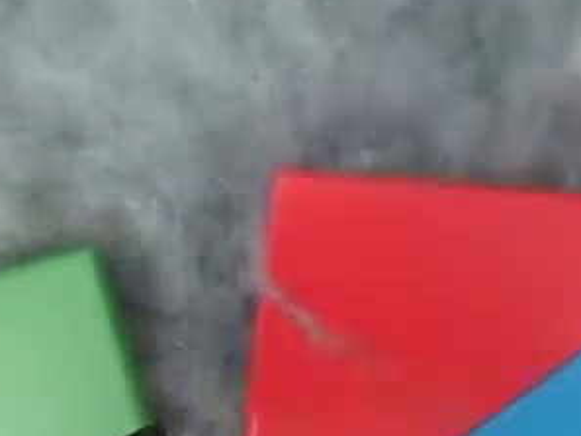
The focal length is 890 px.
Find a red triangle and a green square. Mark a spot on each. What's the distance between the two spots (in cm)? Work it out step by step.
Red triangle: at (417, 329), depth ≈ 12.7 cm
Green square: at (4, 382), depth ≈ 13.4 cm
Difference in the image plane ≈ 6.1 cm
Depth difference = 13.4 - 12.7 = 0.7 cm
Distance = sqrt(difference in the image plane^2 + depth difference^2) = sqrt(6.1^2 + 0.7^2) = 6.1 cm
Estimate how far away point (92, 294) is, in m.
0.131
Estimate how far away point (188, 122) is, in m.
0.134
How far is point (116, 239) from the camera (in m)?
0.139
